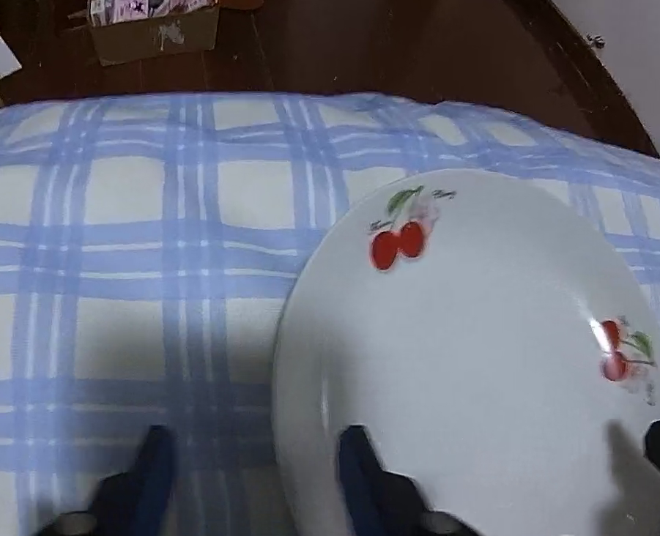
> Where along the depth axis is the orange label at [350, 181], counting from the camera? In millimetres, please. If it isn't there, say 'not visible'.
not visible
> Could you figure out which of the spot at [69, 443] and the spot at [392, 303] is farther away?
Checking the spot at [69, 443] against the spot at [392, 303], the farther from the camera turns out to be the spot at [392, 303].
> Which of these two is further from the camera: the spot at [274, 313], the spot at [286, 85]?
Ranking the spot at [274, 313] and the spot at [286, 85] by depth, the farther comes out as the spot at [286, 85].
